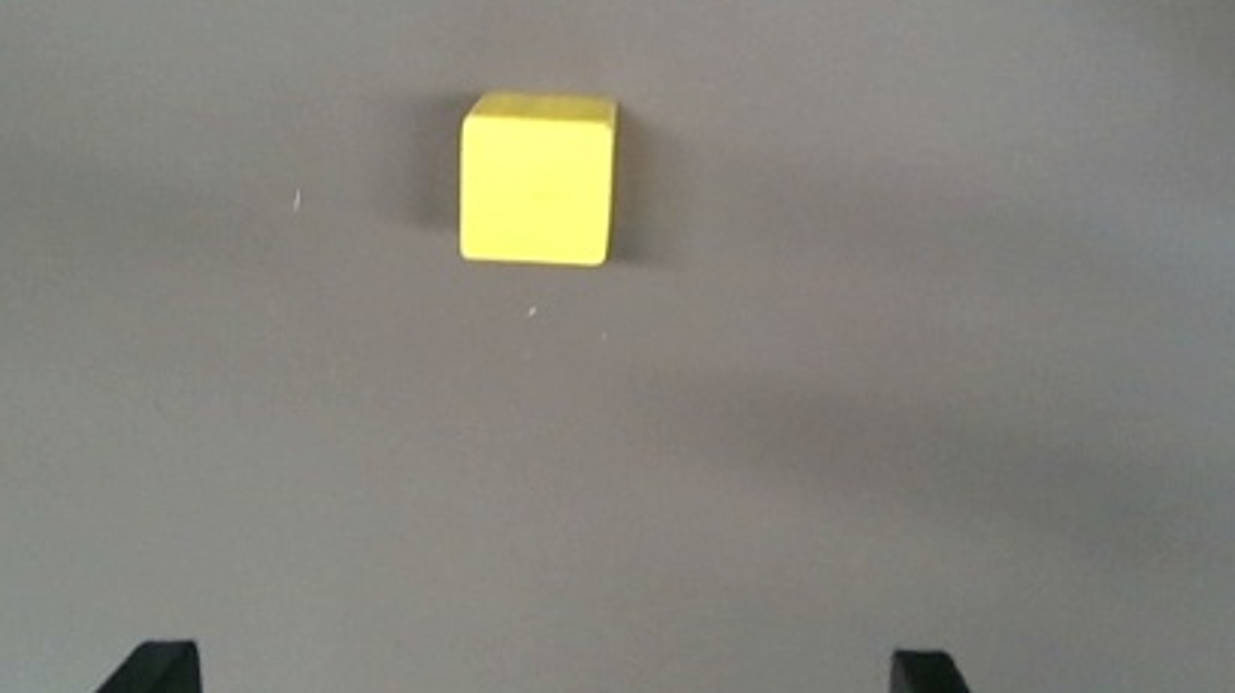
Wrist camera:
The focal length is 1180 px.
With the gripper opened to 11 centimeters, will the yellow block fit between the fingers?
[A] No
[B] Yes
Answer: [B]
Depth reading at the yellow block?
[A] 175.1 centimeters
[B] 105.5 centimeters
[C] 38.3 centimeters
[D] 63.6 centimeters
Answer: [C]
